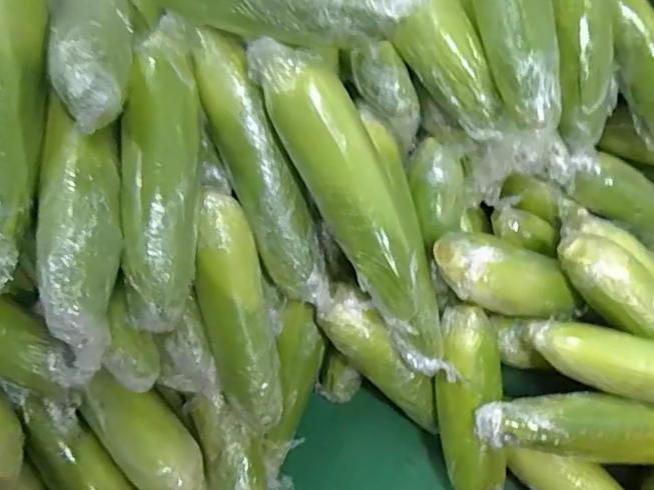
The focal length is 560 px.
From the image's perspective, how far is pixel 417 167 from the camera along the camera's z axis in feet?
1.57

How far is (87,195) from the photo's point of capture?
36.2 cm

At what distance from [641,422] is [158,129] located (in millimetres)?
447

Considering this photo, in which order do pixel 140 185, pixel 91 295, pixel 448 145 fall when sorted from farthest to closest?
pixel 448 145
pixel 140 185
pixel 91 295

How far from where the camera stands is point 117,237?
36.7 centimetres

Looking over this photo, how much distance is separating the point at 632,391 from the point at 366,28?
363 mm

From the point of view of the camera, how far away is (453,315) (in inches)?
18.64

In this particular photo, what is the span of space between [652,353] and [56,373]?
48.2cm

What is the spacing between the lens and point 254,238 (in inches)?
16.89

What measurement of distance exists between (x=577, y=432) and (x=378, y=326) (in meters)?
0.18

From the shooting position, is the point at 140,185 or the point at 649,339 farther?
the point at 649,339

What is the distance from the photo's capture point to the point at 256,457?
498mm

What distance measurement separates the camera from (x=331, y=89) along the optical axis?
0.38m

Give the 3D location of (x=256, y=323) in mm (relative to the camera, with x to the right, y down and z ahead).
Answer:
(-54, 61, 434)

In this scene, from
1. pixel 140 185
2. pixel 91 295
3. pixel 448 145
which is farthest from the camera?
pixel 448 145

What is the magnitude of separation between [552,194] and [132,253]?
0.41 metres

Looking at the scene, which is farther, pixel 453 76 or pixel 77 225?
pixel 453 76

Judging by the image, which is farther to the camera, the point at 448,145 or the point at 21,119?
the point at 448,145

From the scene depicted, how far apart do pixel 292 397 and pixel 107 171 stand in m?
0.26

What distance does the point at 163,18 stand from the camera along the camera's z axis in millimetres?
561

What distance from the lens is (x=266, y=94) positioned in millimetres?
397

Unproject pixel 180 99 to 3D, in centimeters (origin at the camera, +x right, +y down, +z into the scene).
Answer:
(-10.3, -10.3, 39.7)

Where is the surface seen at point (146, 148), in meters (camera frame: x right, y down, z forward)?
(-0.123, -0.066, 0.384)
